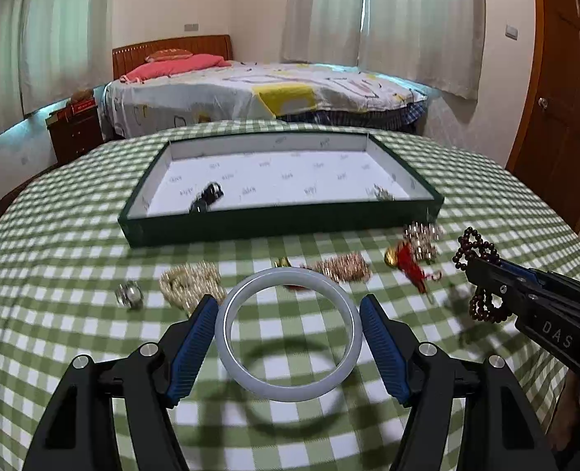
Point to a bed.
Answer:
(248,88)

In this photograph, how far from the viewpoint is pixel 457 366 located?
65 mm

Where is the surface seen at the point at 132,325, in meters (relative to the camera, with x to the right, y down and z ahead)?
(-0.115, 0.066, 0.152)

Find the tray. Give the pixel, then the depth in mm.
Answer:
[273,223], 224 mm

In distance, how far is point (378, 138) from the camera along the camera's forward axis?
1.593 ft

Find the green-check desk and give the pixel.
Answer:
(35, 337)

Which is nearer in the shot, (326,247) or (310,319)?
(310,319)

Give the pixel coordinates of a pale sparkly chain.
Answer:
(423, 237)

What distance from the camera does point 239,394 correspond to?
126 mm

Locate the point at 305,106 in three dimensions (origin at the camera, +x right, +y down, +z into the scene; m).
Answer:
(0.046, -0.378, 0.677)

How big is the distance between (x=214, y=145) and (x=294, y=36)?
6.861 feet

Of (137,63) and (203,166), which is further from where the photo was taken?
(137,63)

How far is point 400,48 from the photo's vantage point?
1.249 meters

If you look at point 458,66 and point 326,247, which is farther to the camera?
point 458,66

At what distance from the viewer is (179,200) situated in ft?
0.899

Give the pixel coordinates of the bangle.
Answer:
(288, 334)

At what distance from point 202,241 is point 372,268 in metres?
0.154

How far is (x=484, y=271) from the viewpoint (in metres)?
0.137

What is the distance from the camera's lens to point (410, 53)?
122.6 cm

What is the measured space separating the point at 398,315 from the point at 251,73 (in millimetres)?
1148

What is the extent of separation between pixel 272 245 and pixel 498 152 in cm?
181.3

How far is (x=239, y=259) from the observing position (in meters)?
0.212
